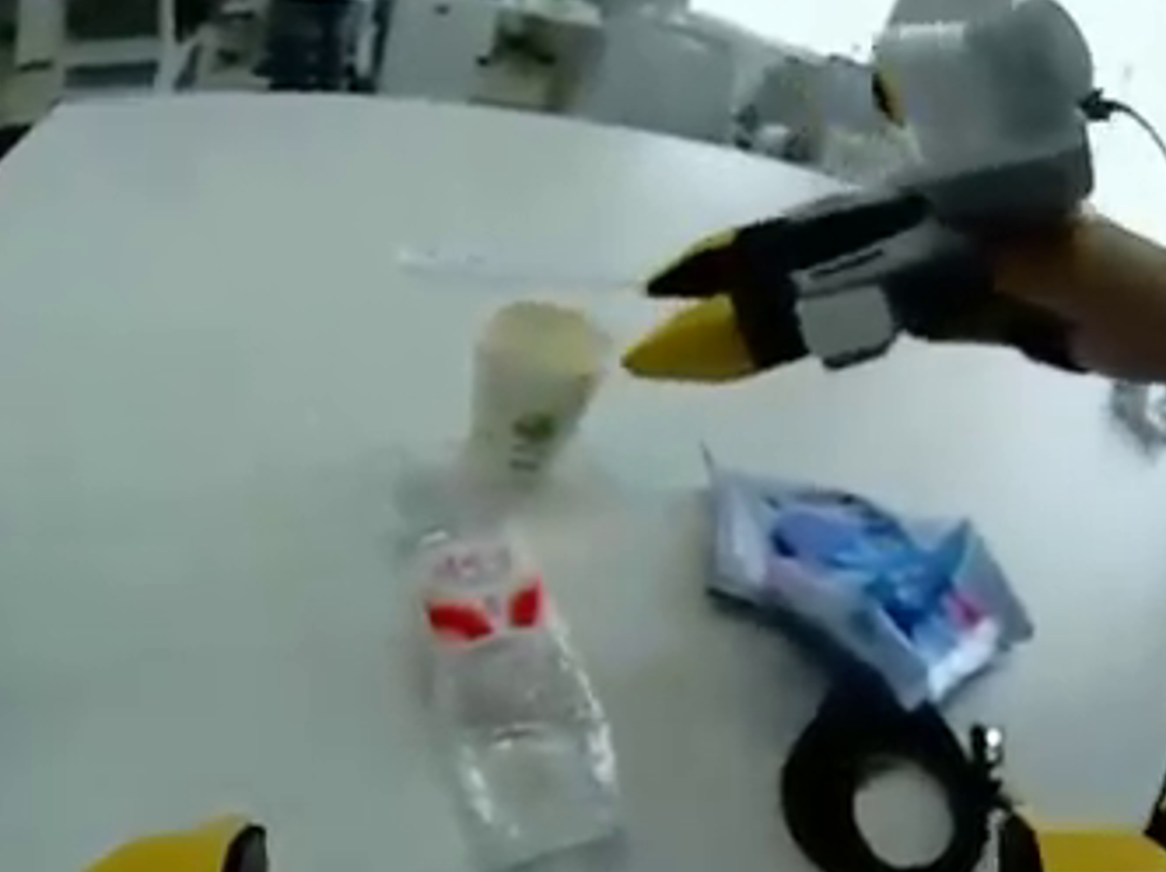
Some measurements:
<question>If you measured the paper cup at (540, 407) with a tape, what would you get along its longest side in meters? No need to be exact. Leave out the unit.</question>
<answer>0.09</answer>
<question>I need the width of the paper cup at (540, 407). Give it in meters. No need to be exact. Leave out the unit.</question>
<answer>0.06</answer>
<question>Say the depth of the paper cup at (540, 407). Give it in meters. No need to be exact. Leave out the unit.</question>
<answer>0.36</answer>
